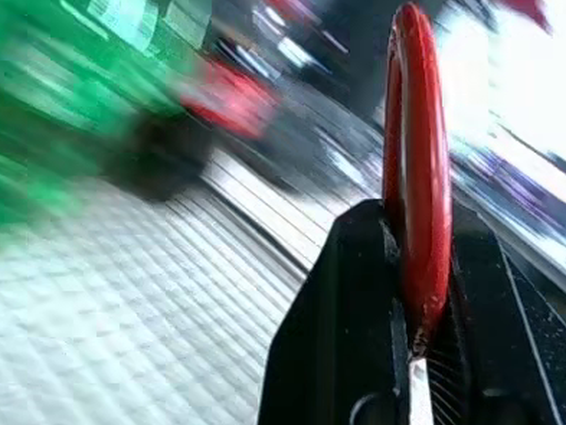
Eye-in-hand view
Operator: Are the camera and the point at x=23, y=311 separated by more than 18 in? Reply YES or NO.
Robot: NO
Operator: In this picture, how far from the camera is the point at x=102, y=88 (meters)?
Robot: 0.232 m
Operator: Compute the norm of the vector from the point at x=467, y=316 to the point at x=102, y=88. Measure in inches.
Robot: 7.9 in
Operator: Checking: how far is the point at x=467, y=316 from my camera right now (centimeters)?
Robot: 6.3 cm
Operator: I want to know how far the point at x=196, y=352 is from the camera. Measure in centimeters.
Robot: 26.6 cm
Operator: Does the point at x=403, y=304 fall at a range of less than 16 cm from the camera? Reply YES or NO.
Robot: YES
